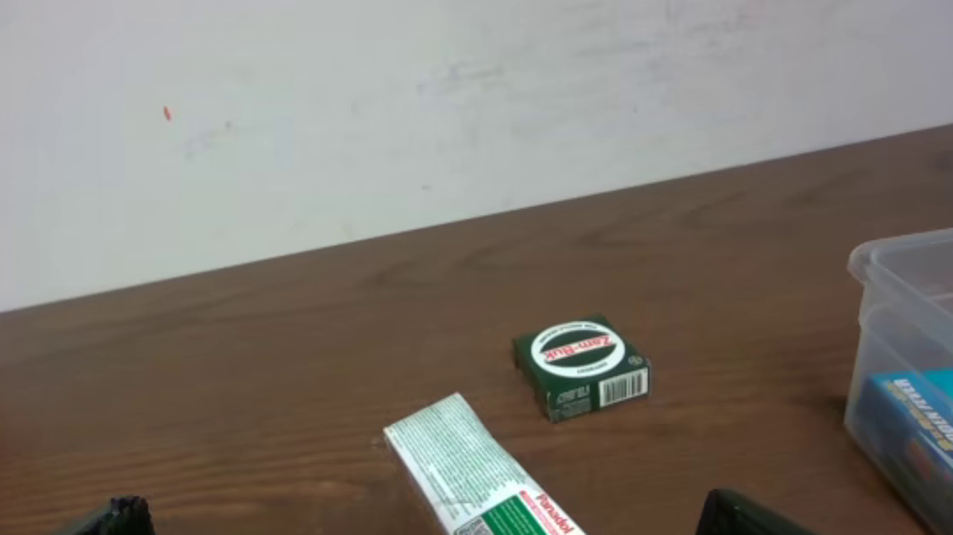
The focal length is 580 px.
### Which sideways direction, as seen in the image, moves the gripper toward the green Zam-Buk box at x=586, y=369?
Right

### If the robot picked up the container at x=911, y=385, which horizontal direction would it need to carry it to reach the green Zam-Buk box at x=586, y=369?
Left

